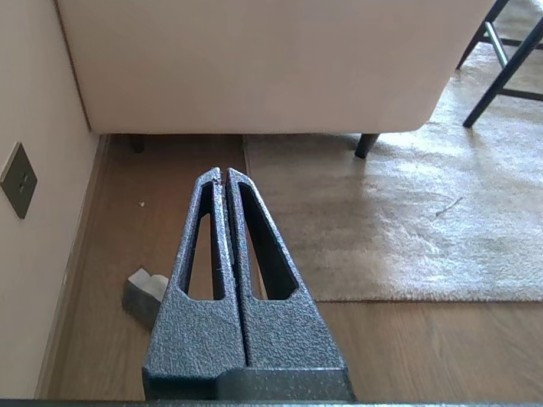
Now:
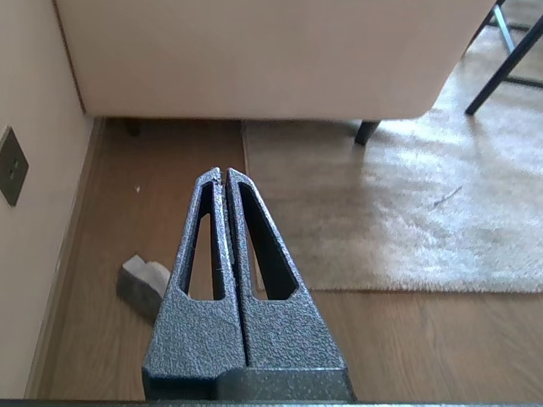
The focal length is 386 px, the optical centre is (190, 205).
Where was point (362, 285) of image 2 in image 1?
[366, 295]
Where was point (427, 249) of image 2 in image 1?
[430, 258]
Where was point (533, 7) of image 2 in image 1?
[526, 22]
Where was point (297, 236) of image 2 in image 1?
[300, 248]
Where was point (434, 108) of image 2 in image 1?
[432, 121]
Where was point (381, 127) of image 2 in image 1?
[380, 140]
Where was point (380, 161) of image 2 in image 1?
[381, 173]
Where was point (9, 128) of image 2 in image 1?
[19, 144]
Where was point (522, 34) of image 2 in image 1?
[515, 48]
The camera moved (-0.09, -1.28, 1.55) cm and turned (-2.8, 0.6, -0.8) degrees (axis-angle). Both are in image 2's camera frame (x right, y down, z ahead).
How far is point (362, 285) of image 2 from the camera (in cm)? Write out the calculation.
In image 1: (366, 295)
Lens distortion: small
With the camera's turn undone = (366, 295) rotated by (2.8, -0.6, 0.8) degrees = (358, 277)
Parallax in y = 277 − 285 = -8 px, too small to triangulate
Depth by eye ≈ 82.3 cm
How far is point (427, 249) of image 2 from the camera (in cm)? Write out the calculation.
In image 1: (430, 258)
Lens distortion: small
With the camera's turn undone = (430, 258) rotated by (2.8, -0.6, 0.8) degrees = (422, 242)
Parallax in y = 242 − 249 = -7 px, too small to triangulate
Depth by eye ≈ 87.7 cm
